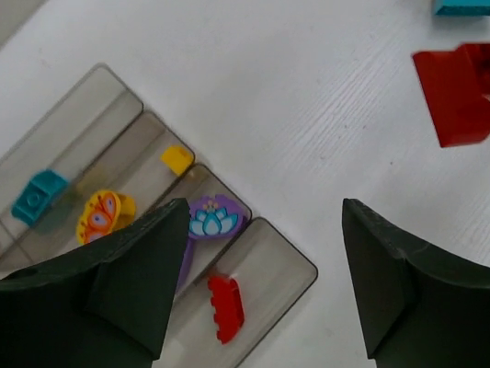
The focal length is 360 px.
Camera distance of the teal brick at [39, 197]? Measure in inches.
It's about 15.0 in away.
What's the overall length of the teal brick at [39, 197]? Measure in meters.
I make the teal brick at [39, 197] about 0.063 m.
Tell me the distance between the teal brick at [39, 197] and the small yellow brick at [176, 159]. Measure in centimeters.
Best guess: 15.5 cm.
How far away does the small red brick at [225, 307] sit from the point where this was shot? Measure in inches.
That's 13.5 in.
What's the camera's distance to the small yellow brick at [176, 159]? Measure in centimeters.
37.2 cm.
